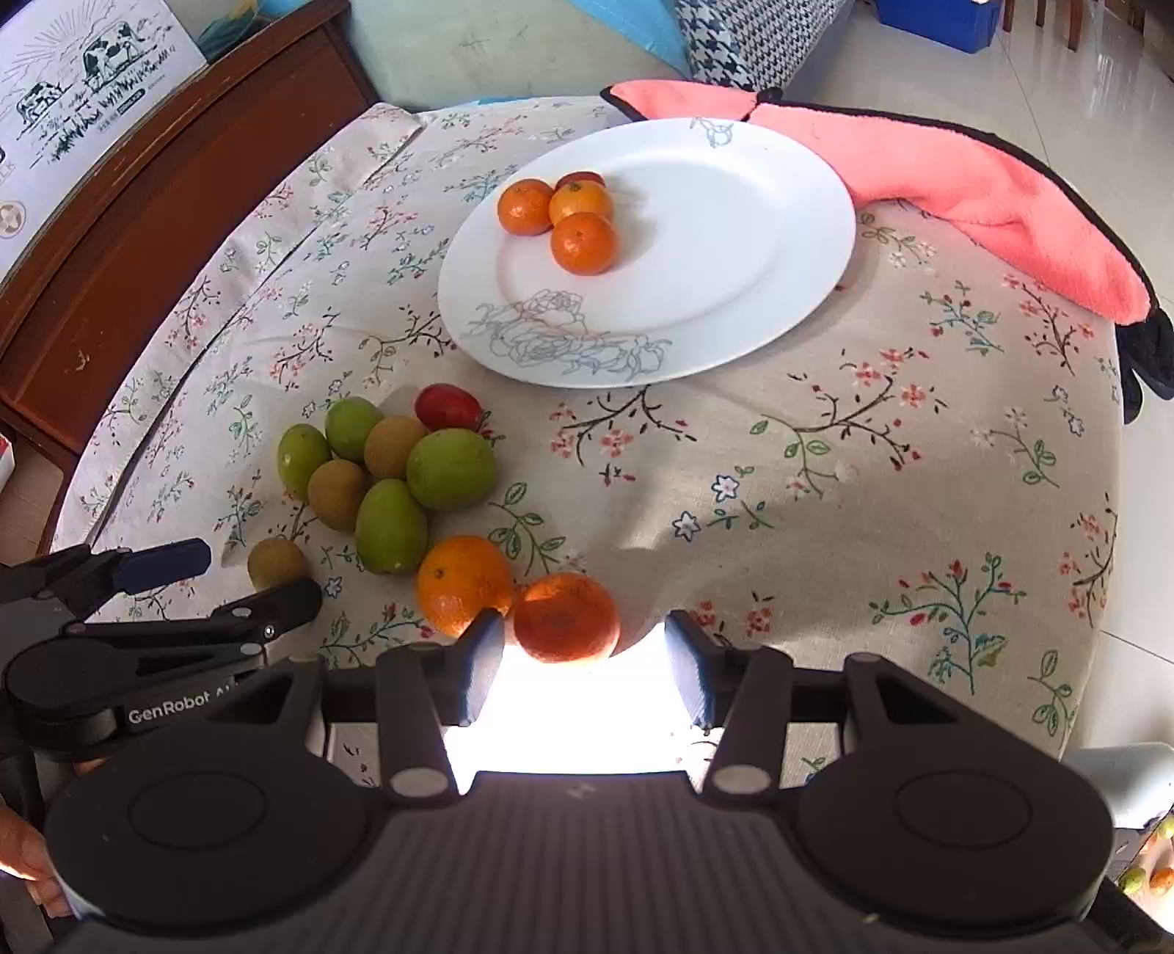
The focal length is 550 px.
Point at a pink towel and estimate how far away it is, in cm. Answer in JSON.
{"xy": [968, 177], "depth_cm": 17.5}
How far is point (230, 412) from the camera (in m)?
0.285
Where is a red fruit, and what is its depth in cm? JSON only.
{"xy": [442, 405], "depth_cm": 21.1}
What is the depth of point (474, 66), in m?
0.372
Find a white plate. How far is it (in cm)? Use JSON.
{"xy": [735, 227], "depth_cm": 22.6}
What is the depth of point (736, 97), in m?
0.261
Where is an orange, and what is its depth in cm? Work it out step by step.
Position in the image: (462, 577)
Edge pixels: (417, 603), (508, 562)
Size in pixels = √((508 − 417)² + (603 − 562)²) = 100 px
Actual size ≈ 3.3 cm
Distance from the camera = focal length × actual size / size in pixels = 550 × 3.3 / 100 = 18.1 cm
